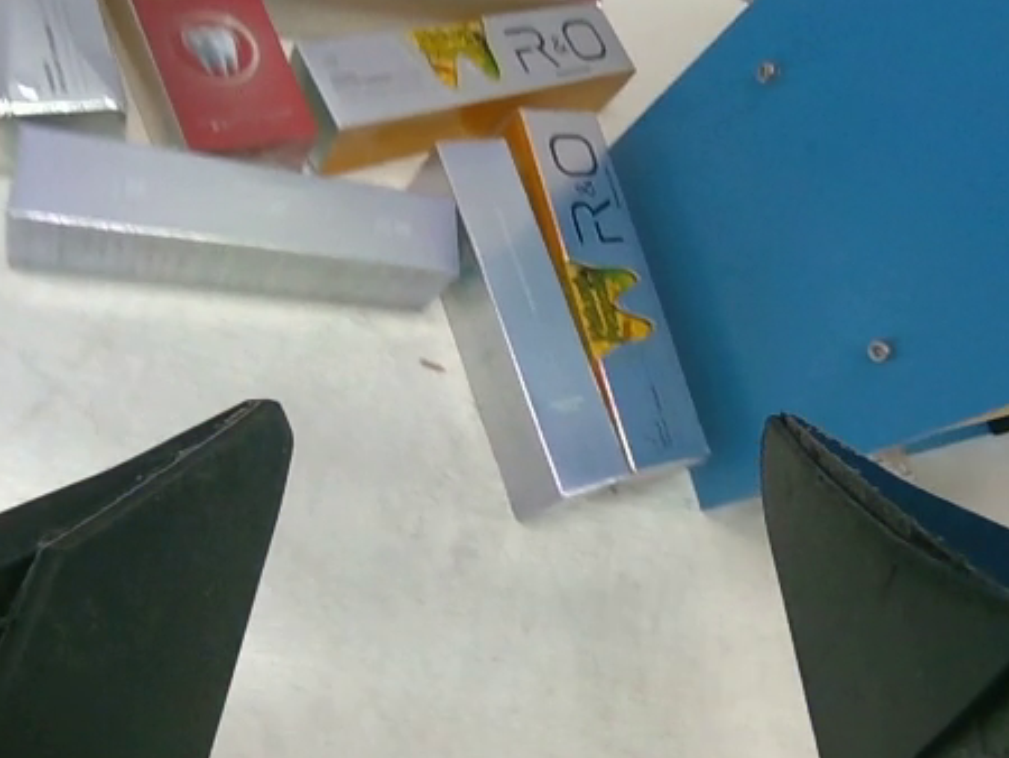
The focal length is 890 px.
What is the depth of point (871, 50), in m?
0.335
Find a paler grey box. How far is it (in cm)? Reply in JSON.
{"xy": [34, 39], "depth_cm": 32.6}
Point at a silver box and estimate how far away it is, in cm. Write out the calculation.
Pixel: (99, 207)
Edges: (9, 194), (456, 250)
Size in pixels = √((456 - 9)² + (250 - 194)²) = 450 px
Actual size ≈ 16.6 cm
Depth = focal length · actual size / size in pixels = 890 · 16.6 / 450 = 32.8 cm
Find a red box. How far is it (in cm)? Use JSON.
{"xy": [225, 88], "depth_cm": 35.8}
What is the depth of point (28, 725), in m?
0.078
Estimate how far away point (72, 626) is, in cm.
8.5
